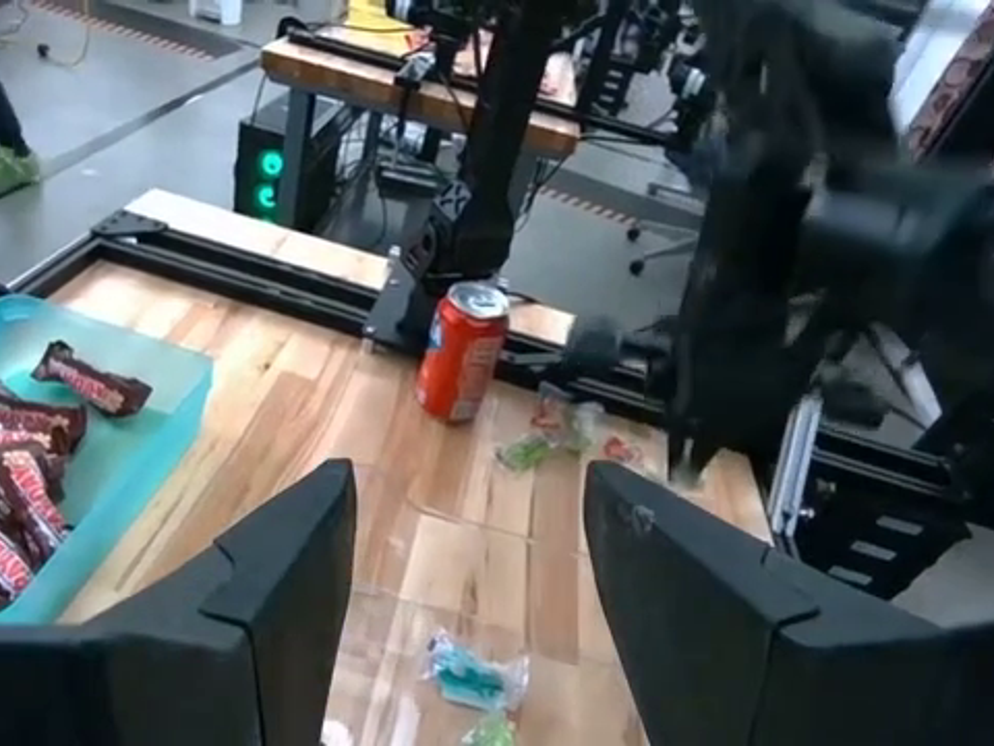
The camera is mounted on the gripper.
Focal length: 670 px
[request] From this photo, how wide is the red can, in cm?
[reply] 6.3 centimetres.
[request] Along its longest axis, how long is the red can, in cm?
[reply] 13.3 centimetres.
